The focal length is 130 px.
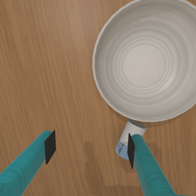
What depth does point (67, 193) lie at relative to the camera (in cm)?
27.3

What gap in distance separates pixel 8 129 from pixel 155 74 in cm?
29.6

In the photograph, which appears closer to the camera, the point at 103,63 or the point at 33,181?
the point at 103,63

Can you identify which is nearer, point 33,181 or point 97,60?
point 97,60

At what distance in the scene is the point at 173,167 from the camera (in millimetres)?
250

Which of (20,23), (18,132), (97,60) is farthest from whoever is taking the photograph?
(18,132)

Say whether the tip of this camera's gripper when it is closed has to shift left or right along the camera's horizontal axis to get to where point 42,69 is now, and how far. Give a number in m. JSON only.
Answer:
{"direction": "left", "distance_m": 0.094}

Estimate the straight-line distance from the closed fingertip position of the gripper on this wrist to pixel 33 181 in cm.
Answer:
24.2

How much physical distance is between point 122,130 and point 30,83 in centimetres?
19.2

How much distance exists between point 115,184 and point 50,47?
0.29m

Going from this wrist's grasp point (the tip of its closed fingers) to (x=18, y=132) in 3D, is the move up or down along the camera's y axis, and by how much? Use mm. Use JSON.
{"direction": "down", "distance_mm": 28}

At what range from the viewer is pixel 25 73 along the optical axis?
0.23 metres

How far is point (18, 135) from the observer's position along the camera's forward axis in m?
0.26

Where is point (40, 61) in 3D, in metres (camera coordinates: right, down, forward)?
(-0.103, -0.064, 0.227)

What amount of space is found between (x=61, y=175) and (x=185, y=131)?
0.848 feet

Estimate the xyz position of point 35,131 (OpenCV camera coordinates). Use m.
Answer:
(-0.123, 0.066, 0.252)

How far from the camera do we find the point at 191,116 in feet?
0.76

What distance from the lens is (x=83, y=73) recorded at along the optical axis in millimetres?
227

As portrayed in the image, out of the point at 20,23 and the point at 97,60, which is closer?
the point at 97,60

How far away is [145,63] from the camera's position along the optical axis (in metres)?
0.21

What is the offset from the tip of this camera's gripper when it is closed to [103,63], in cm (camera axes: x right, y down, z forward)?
(1.4, -9.5, 8.0)

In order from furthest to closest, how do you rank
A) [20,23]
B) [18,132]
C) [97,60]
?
[18,132] → [20,23] → [97,60]

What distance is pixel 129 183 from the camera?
261mm

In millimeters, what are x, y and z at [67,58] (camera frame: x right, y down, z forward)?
(-53, -68, 224)

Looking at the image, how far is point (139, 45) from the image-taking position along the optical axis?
21.0 cm

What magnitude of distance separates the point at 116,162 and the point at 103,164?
0.03m

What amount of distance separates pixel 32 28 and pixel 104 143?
243mm
